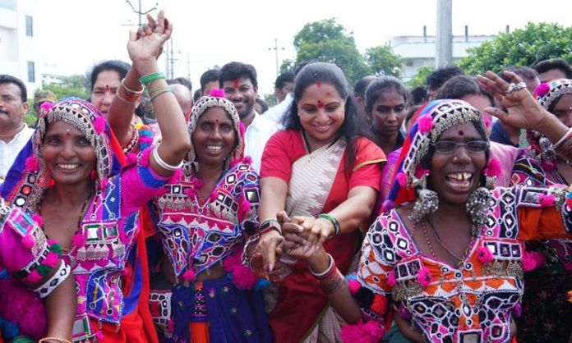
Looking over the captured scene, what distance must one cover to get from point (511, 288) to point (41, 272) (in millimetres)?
2217

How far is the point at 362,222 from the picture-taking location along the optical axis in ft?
10.9

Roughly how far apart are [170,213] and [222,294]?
0.57 meters

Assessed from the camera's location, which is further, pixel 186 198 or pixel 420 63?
pixel 420 63

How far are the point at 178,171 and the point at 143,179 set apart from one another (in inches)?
20.2

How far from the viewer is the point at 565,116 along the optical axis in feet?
10.9

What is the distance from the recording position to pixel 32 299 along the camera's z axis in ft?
9.36

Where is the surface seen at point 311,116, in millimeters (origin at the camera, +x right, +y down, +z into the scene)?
(154, -336, 3576)

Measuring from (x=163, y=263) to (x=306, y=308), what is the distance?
93cm

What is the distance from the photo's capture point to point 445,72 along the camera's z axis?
5996mm

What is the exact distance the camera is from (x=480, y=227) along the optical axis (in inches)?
111

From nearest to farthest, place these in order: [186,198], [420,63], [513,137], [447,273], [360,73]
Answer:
1. [447,273]
2. [186,198]
3. [513,137]
4. [360,73]
5. [420,63]

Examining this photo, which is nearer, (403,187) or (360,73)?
(403,187)

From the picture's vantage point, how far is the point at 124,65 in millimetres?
4484

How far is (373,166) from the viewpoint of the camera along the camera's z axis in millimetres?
3494

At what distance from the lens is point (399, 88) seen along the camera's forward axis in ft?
15.6

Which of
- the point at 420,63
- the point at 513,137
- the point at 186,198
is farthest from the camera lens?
the point at 420,63

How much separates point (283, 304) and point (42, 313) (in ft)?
4.68

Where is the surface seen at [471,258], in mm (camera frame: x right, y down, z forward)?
(881, 416, 2770)

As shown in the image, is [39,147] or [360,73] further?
[360,73]

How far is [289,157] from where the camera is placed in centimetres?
364

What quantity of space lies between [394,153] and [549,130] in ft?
3.08

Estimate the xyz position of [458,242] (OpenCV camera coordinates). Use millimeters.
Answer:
(845, 349, 2859)
